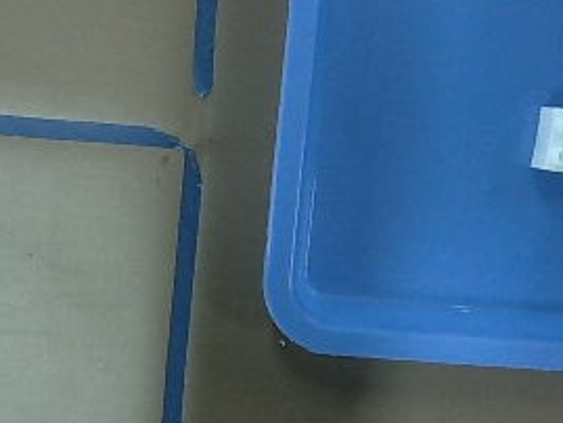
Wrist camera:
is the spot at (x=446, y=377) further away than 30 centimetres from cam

Yes

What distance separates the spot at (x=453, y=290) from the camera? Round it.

Approx. 49 centimetres

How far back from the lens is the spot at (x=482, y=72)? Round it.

Approx. 48 centimetres

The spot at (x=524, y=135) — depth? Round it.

Approx. 49 centimetres

